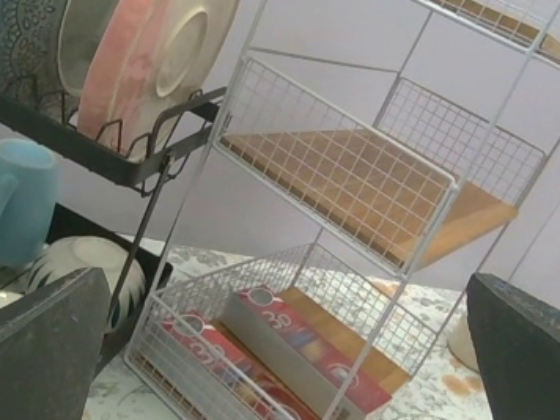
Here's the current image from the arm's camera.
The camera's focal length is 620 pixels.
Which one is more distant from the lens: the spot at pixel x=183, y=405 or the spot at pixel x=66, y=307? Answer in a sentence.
Of the pair the spot at pixel x=183, y=405 and the spot at pixel x=66, y=307, the one farther out is the spot at pixel x=183, y=405.
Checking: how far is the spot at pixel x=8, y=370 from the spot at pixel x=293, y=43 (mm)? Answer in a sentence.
The 3D distance between the spot at pixel x=8, y=370 and the spot at pixel x=293, y=43 comes to 693 mm.
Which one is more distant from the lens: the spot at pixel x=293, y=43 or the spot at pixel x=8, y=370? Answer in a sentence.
In terms of distance to the camera, between the spot at pixel x=293, y=43 and the spot at pixel x=8, y=370 the larger belongs to the spot at pixel x=293, y=43.
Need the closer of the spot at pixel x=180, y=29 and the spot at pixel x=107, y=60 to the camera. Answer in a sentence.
Looking at the spot at pixel x=180, y=29 and the spot at pixel x=107, y=60, the camera sits closer to the spot at pixel x=107, y=60.
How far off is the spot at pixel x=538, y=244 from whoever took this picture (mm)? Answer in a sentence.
From the viewpoint of this photo, the spot at pixel x=538, y=244 is 1079 mm away.
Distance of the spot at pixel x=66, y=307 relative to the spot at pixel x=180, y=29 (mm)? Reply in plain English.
Straight-line distance, the spot at pixel x=180, y=29 to the spot at pixel x=66, y=307: 333 mm.
